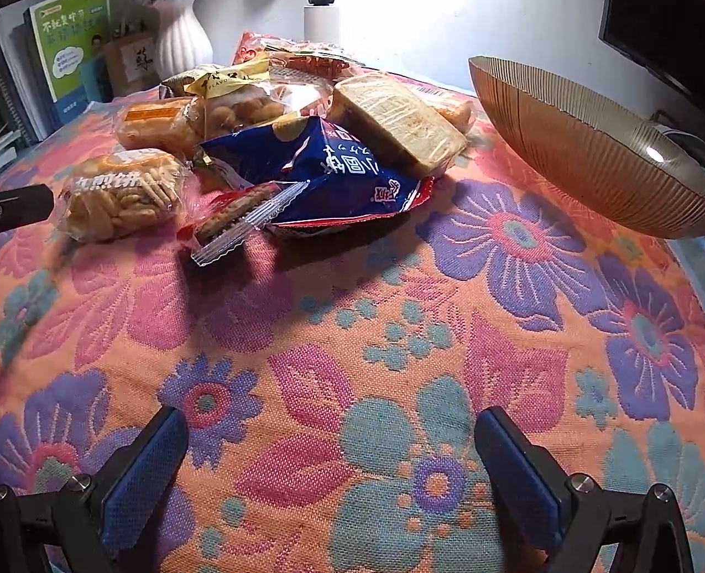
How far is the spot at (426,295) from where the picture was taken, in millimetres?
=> Its depth is about 146 mm.
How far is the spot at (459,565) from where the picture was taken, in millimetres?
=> Its depth is about 74 mm.
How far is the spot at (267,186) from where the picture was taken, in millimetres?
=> Its depth is about 131 mm.
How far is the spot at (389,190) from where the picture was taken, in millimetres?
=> Its depth is about 159 mm.
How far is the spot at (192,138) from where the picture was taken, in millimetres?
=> Its depth is about 191 mm.
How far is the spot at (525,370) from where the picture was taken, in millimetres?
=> Its depth is about 122 mm.
